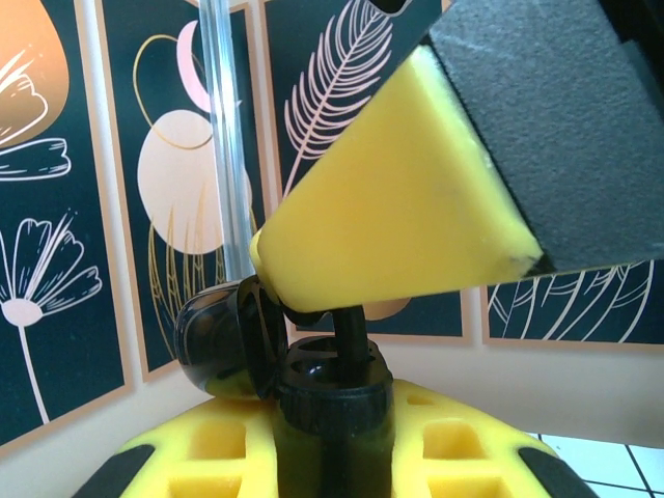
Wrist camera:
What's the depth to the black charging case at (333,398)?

6.2 centimeters

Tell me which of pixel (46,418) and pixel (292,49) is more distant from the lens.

pixel (292,49)

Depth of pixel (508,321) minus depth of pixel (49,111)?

14.5 centimeters

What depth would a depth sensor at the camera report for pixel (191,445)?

6.6 centimeters

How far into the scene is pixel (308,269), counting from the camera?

6.3 centimeters

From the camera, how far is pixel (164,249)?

65.5 centimeters

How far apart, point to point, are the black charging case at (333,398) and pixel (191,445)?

2.5 centimeters

